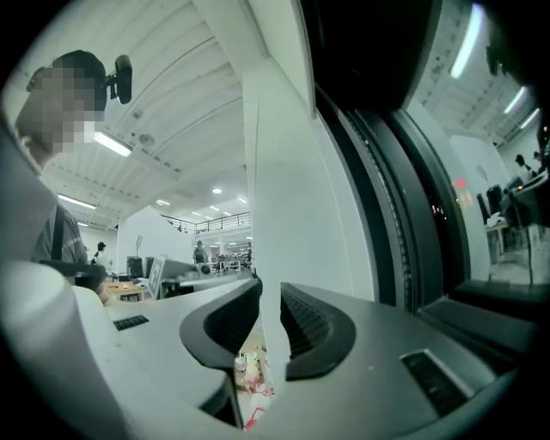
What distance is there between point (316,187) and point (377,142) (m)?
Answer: 0.155
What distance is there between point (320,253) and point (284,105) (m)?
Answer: 0.468
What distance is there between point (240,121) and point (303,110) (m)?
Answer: 1.417
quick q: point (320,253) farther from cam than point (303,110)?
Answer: No.
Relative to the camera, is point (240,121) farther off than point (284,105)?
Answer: Yes.
